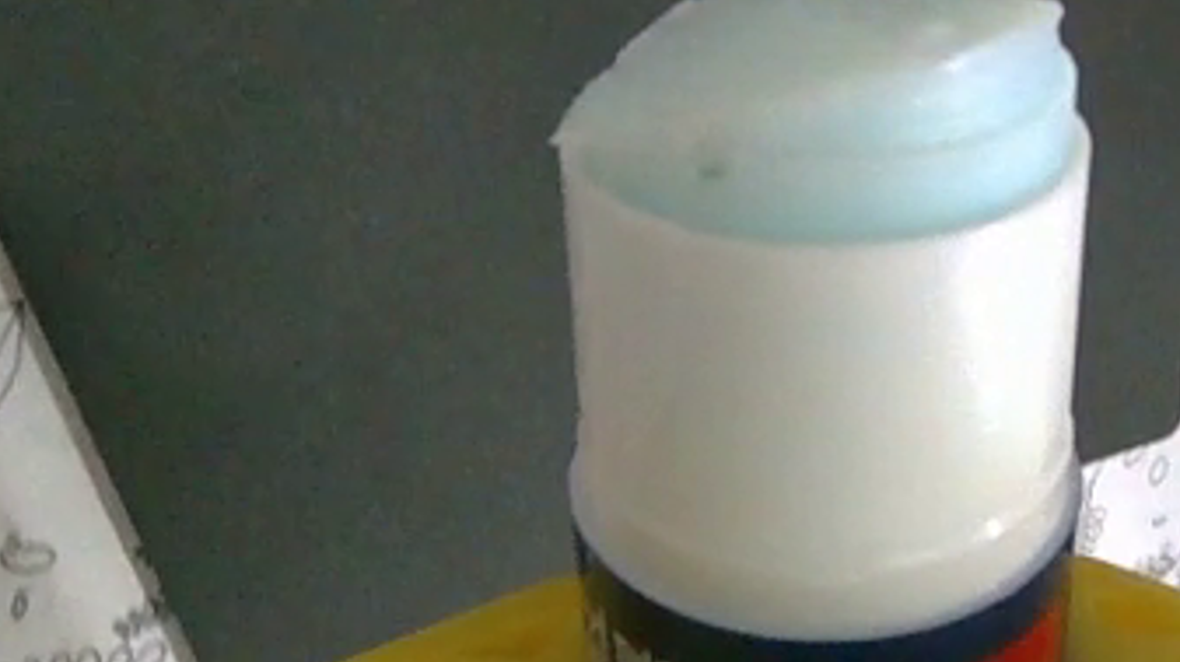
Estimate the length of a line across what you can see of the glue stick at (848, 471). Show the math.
Actual size: about 2.4 cm
Endpoints: (572, 471), (1076, 471)
Apparent size = 1076 - 572 = 504 px
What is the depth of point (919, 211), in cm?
5.4
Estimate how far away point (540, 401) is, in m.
0.15
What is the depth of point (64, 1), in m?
0.11
